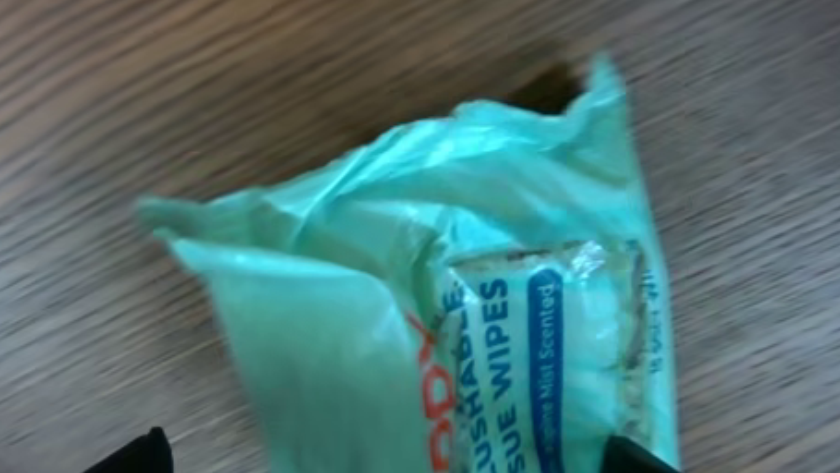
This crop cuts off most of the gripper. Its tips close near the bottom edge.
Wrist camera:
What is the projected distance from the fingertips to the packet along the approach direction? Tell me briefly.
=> 0.012 metres forward.
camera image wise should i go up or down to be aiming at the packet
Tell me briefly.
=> Up, in the camera frame.
